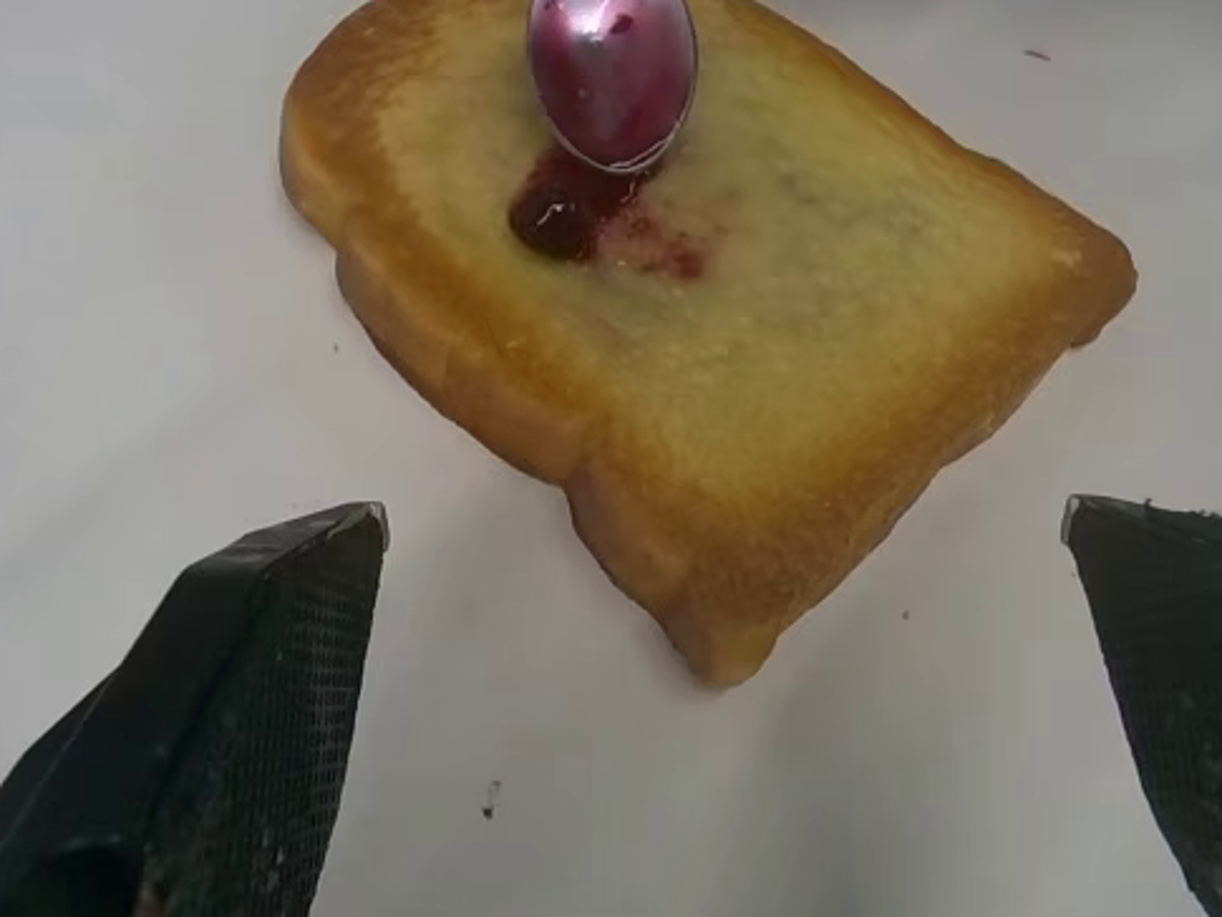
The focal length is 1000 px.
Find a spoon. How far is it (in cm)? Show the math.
Position in the image: (611, 21)
Opposite edges: (532, 3), (684, 3)
Size in pixels = 684 - 532 = 152 px
Physical size ≈ 2.4 cm
Depth = focal length * physical size / size in pixels = 1000 * 2.4 / 152 = 15.8 cm
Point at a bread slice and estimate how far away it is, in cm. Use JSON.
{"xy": [739, 419], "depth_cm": 14.2}
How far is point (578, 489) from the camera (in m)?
0.145
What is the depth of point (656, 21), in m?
0.152
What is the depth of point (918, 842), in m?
0.136
